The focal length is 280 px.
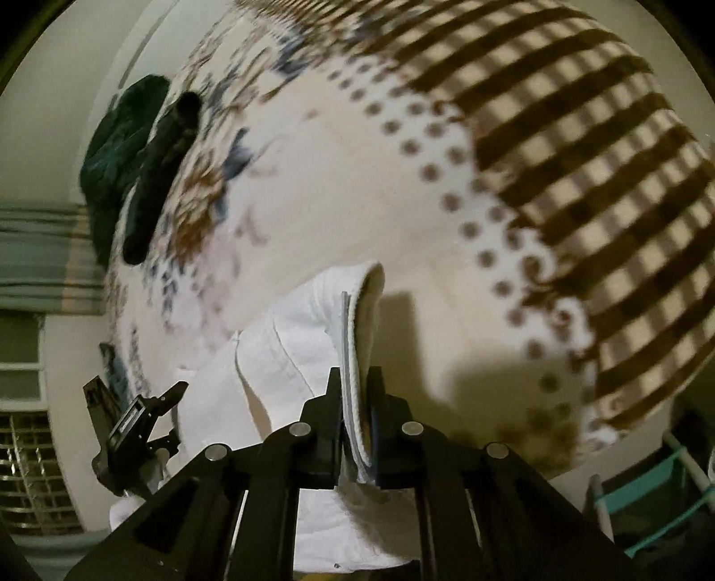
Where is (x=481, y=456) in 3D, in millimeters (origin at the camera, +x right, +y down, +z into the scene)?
(39, 47, 68)

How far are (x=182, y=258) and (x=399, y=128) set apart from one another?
391 mm

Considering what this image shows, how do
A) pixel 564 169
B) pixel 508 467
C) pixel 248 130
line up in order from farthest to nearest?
pixel 248 130 > pixel 564 169 > pixel 508 467

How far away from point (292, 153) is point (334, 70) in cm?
11.0

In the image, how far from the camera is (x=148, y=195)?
435 mm

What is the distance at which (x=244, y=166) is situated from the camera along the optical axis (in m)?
0.301

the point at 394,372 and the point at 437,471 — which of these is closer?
the point at 437,471

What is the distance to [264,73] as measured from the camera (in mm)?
290

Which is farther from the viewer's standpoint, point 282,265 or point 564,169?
point 282,265

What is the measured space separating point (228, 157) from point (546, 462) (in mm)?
489

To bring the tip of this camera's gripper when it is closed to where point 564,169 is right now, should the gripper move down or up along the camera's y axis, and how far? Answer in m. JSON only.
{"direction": "up", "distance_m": 0.123}

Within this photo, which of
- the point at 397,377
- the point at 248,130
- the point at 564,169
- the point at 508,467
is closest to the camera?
the point at 508,467

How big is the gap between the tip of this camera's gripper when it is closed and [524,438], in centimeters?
13.3

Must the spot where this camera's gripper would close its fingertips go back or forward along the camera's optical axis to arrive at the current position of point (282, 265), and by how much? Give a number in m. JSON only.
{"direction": "forward", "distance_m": 0.137}

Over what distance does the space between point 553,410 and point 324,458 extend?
15.9cm

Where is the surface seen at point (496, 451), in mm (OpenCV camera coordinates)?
(43, 45, 68)

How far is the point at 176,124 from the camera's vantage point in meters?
0.372

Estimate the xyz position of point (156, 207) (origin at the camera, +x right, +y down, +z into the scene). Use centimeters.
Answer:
(-43.0, -20.7, 46.1)

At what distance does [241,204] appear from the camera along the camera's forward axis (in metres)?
0.302

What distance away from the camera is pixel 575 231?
129mm

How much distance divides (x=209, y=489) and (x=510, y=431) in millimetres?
183

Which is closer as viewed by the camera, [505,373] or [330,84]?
[505,373]

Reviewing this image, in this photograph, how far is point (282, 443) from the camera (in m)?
0.076

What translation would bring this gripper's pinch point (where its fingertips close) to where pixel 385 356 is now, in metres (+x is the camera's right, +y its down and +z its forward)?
(0.022, 0.004, 0.078)

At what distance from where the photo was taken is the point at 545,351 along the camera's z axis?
0.479 ft

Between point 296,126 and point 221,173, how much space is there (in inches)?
5.84

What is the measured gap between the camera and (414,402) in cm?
19.5
